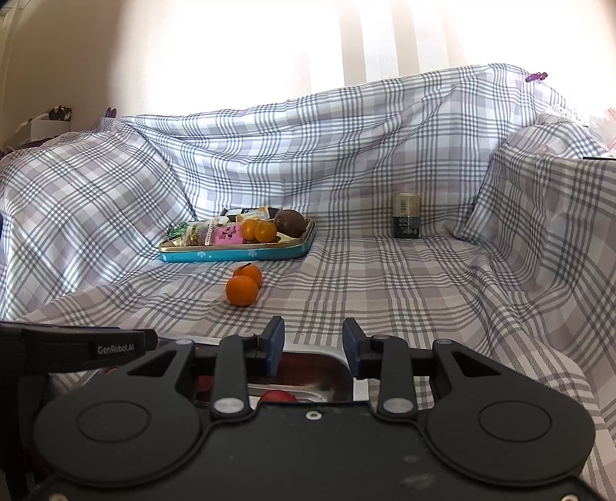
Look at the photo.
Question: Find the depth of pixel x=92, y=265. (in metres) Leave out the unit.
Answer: 0.425

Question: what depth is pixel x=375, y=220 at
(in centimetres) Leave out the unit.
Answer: 61.0

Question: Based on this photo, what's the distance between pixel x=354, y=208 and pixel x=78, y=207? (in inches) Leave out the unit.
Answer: 22.7

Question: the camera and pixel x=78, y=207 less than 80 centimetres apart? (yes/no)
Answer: Yes.

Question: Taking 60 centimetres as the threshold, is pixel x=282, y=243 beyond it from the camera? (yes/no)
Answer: No.

